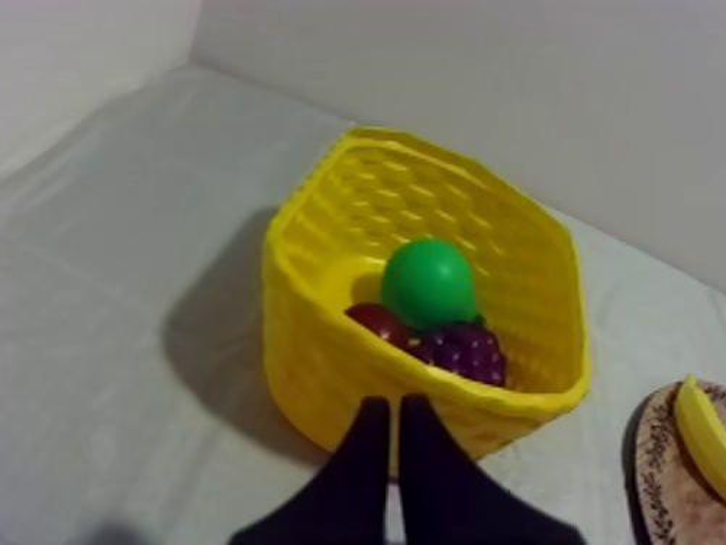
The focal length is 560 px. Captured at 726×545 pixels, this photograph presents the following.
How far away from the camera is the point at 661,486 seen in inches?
12.77

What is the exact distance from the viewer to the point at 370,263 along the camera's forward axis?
436mm

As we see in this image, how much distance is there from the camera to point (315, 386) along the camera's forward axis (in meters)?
0.269

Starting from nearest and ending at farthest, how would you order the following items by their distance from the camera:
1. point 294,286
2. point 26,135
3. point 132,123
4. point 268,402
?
point 294,286 < point 268,402 < point 26,135 < point 132,123

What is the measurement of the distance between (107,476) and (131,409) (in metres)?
0.044

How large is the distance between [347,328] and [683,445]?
0.305 meters

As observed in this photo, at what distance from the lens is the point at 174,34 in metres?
0.575

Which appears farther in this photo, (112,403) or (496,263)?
(496,263)

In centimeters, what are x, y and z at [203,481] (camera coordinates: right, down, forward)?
(-8.2, 10.7, 26.5)

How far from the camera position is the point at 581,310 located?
0.314 metres

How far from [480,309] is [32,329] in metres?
0.313

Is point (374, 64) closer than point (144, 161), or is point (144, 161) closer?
point (144, 161)

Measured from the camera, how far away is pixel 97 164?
0.450 m

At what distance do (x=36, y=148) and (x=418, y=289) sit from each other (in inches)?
13.76

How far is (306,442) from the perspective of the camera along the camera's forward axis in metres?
0.303

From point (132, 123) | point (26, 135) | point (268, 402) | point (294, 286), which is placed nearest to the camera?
point (294, 286)

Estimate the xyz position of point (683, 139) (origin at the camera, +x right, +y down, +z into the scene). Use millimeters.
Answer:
(355, -149, 538)

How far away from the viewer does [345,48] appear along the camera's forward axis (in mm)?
590

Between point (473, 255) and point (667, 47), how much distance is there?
0.329 m

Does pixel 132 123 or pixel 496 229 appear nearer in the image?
pixel 496 229

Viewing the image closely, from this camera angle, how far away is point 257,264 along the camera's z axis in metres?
0.408

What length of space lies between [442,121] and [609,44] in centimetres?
20.5

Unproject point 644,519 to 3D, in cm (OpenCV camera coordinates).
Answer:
(18.1, 16.0, 30.4)
